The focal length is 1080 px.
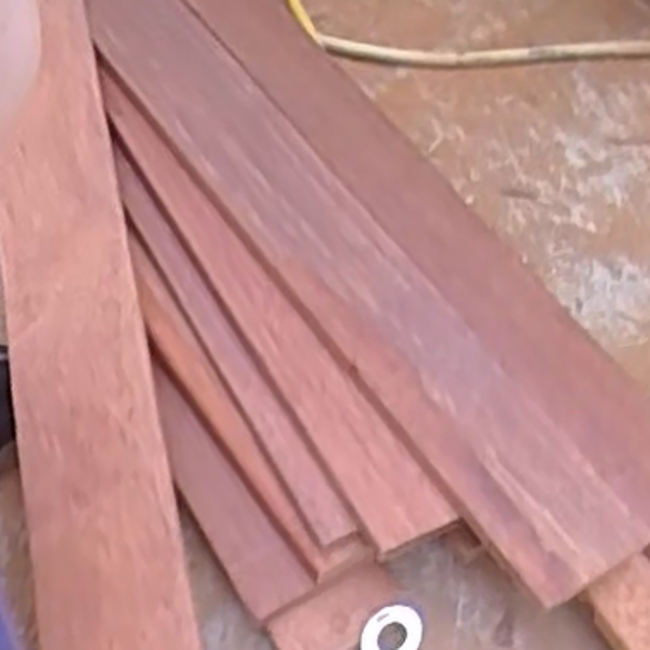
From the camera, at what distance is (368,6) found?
2.532ft

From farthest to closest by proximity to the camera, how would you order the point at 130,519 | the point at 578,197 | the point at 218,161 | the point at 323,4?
the point at 323,4
the point at 578,197
the point at 218,161
the point at 130,519

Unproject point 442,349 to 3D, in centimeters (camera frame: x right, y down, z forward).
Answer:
(5.8, 1.2, 53.2)

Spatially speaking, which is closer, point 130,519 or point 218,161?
point 130,519

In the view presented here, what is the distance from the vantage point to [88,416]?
1.673 feet

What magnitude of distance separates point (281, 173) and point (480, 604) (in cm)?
25.2

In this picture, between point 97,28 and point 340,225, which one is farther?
point 97,28

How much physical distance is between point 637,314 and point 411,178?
0.155 m

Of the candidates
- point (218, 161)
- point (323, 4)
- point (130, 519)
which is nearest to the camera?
point (130, 519)

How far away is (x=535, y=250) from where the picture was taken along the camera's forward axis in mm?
639

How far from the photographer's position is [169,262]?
59.6cm

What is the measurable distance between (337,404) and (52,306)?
14.8cm

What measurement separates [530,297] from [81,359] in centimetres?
24.3

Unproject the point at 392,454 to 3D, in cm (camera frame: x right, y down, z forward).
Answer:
(3.2, 6.1, 50.9)

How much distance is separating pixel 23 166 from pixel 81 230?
0.057 metres

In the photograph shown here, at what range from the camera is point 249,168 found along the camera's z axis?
0.600m

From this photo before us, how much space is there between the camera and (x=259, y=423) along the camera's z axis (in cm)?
53.6

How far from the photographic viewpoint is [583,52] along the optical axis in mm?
729

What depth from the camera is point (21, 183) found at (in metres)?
0.585

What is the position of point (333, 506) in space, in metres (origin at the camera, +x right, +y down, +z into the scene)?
(0.004, 0.085, 0.503)

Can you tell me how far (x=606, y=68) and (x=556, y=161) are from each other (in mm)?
94

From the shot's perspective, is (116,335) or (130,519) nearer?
(130,519)

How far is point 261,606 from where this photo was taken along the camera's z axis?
1.674 feet
